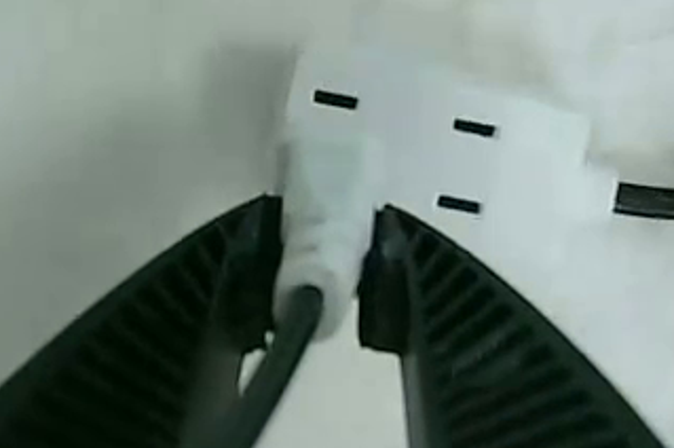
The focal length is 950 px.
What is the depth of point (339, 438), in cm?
16.3
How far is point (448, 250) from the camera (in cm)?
12.4
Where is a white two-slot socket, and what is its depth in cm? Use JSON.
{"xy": [484, 159], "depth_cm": 15.4}
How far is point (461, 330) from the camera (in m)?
0.109
